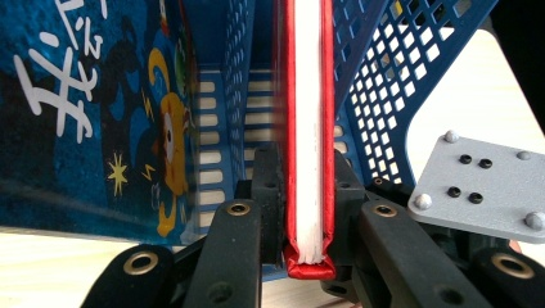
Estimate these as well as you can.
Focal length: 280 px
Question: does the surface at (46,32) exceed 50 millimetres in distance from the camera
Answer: Yes.

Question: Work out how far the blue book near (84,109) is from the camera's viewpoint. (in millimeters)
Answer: 95

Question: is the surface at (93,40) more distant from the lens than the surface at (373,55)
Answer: No.

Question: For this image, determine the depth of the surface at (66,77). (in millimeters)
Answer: 87

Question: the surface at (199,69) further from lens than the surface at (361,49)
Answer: Yes.

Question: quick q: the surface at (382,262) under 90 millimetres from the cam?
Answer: Yes.

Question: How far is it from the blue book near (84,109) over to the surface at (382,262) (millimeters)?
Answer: 103

